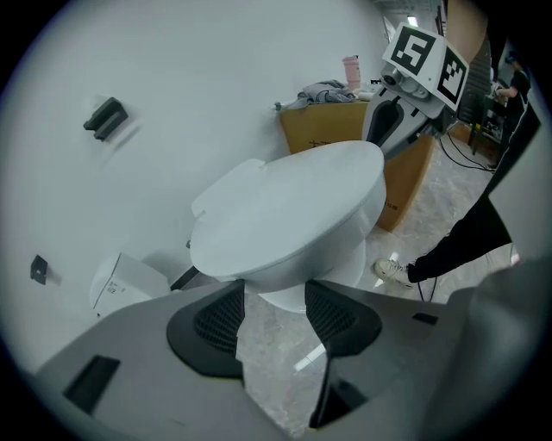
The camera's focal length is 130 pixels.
Which one's further back, point (393, 195) or point (280, 311)?
point (280, 311)
From point (193, 266), how far is point (177, 270) (cm)?
~12.8 centimetres
How far do you reckon point (280, 311) is from point (393, 195) (cm)?
~83.4 centimetres
depth from camera for point (172, 174)
Answer in cm.
~54.6 centimetres
How far away from the viewer does point (299, 333) sit (cm)?
~51.8 centimetres
How far does the camera sit from point (177, 270) (cm)?
~79.9 centimetres
Determine the distance from point (172, 174) to point (299, 333). Answer in cm.
~103.3 centimetres
Depth of point (193, 266) from the viewer (cm)?
~88.3 centimetres
